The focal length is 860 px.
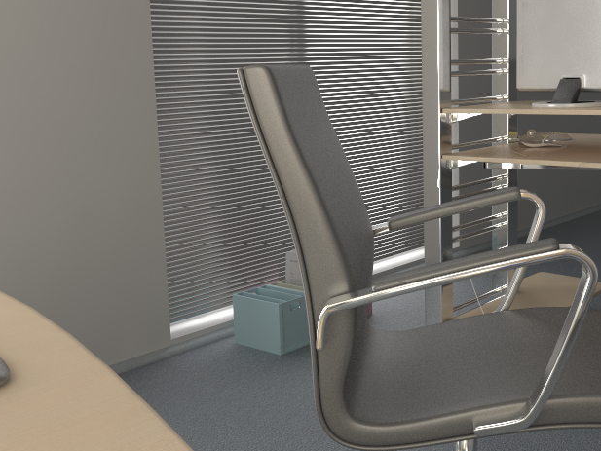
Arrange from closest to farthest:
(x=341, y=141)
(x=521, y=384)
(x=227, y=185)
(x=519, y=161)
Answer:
(x=521, y=384), (x=519, y=161), (x=227, y=185), (x=341, y=141)

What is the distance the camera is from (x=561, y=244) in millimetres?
1221

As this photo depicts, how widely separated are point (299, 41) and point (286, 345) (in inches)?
52.6

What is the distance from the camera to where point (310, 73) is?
166cm

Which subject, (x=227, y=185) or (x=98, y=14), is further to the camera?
(x=227, y=185)

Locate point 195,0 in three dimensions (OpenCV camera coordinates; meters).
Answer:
(-0.40, -0.86, 3.28)

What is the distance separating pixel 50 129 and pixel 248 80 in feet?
5.60

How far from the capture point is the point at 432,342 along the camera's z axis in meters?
1.67

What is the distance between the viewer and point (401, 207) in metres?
4.39

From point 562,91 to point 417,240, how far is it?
183 cm

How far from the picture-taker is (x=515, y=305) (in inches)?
127

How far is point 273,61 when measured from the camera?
11.8 ft

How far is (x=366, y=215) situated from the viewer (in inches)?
67.5

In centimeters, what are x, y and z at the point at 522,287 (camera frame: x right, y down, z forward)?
(89, 25, 347)

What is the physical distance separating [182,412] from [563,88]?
1590mm

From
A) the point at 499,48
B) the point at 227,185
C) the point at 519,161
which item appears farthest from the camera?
the point at 227,185

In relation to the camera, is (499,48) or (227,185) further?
(227,185)

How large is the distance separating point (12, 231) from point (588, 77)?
189 cm

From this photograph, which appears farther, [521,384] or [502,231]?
[502,231]

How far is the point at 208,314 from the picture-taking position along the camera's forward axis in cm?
358

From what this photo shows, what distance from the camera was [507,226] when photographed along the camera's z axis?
3.34 metres

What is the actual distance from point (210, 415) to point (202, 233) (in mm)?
935

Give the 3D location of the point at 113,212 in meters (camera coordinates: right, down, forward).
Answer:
(-0.65, -0.04, 3.01)
